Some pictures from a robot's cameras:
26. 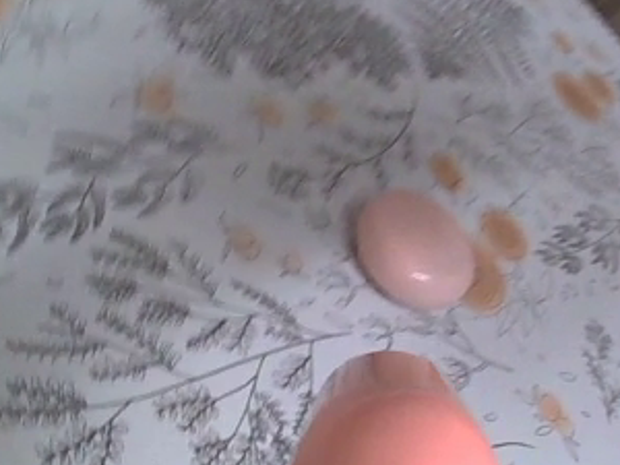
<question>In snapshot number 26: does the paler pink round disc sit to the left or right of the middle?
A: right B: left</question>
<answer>A</answer>
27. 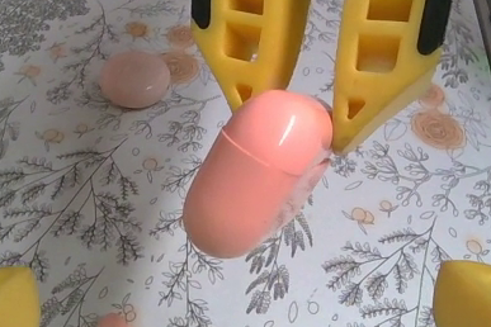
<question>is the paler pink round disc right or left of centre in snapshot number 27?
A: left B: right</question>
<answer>A</answer>
